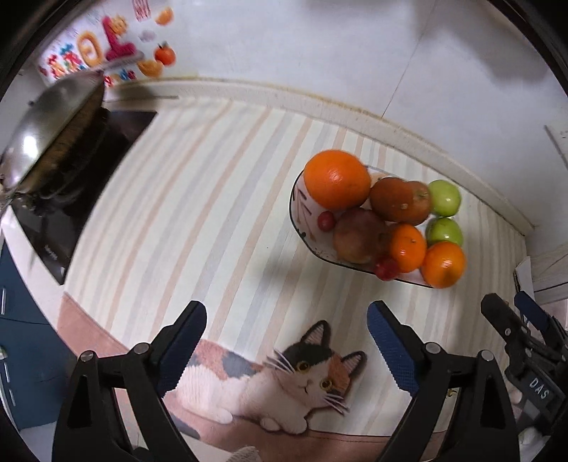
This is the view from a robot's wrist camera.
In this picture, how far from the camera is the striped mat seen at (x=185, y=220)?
27.3 cm.
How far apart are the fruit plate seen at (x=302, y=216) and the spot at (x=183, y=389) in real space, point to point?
26.9 cm.
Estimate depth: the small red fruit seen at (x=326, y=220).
25.5 cm.
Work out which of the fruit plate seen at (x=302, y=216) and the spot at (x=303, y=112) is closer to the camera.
The fruit plate seen at (x=302, y=216).
